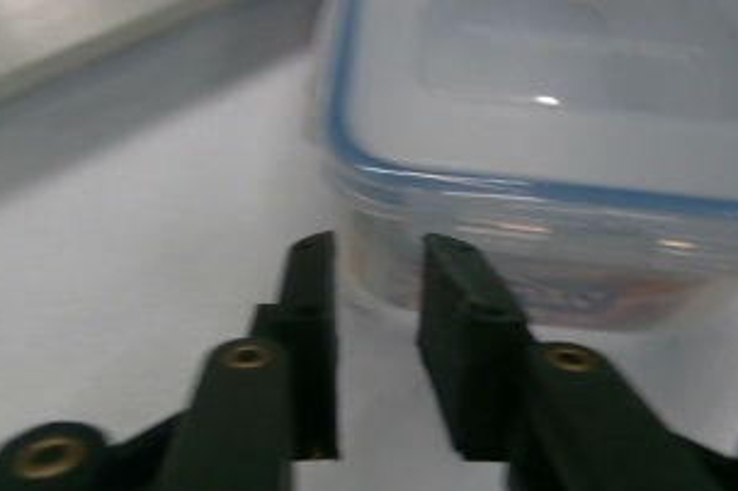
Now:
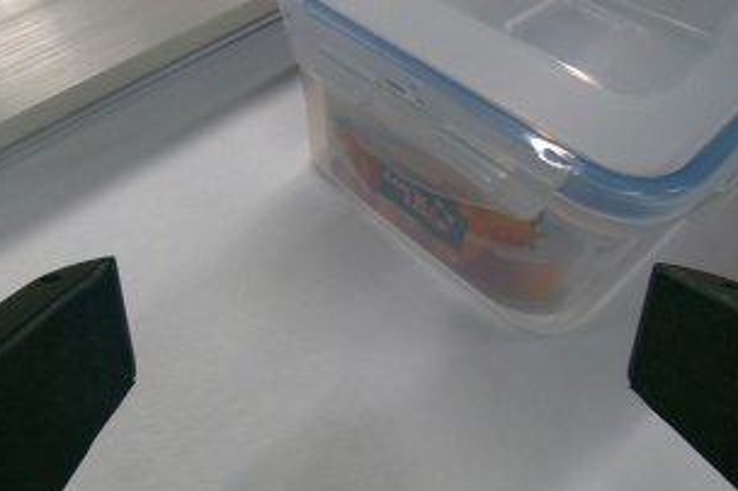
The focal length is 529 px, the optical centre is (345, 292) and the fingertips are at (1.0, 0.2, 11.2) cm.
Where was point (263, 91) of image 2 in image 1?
[275, 57]
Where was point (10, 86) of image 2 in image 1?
[32, 32]
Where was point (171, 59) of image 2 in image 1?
[189, 18]
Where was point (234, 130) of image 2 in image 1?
[249, 94]
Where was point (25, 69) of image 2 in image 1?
[47, 17]
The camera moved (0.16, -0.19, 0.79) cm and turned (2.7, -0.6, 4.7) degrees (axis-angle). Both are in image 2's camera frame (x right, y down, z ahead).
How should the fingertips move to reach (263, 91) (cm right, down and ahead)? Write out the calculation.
Same point in image 1: (275, 57)
Lens distortion: small
With the camera's turn undone = (275, 57) rotated by (-2.7, 0.6, -4.7) degrees = (264, 93)
Disparity in y = 93 - 91 = 2 px, too small to triangulate
Depth ≈ 22.6 cm
Right of the camera = (x - centre x) * depth / focal length = (263 - 345) * 22.6 / 529 = -3.5 cm
Down from the camera = (y - centre y) * depth / focal length = (91 - 292) * 22.6 / 529 = -8.6 cm
Offset = (right, down, depth) - fingertips = (-3.5, -8.6, 22.6) - (1.0, 0.2, 11.2) = (-4.5, -8.8, 11.4) cm
Between the fingers? no
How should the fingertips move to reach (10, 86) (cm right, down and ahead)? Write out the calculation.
Same point in image 1: (32, 32)
Lens distortion: small
With the camera's turn undone = (32, 32) rotated by (-2.7, 0.6, -4.7) degrees = (27, 89)
Disparity in x = 27 - 10 = 17 px
Pixels from centre = 27 - 345 = -318 px
Depth = (focal length * move right - pixels from centre * move ahead) / disparity = (529 * 0.16 - (-318) * 0.79) / 17 = (84.64 - (-251.22)) / 17 = 335.86 / 17 = 19.8 cm
Right of the camera ≈ -12.7 cm
Down from the camera ≈ -7.8 cm
Offset = (right, down, depth) - fingertips = (-12.7, -7.8, 19.8) - (1.0, 0.2, 11.2) = (-13.7, -8.0, 8.6) cm
Between the fingers? no
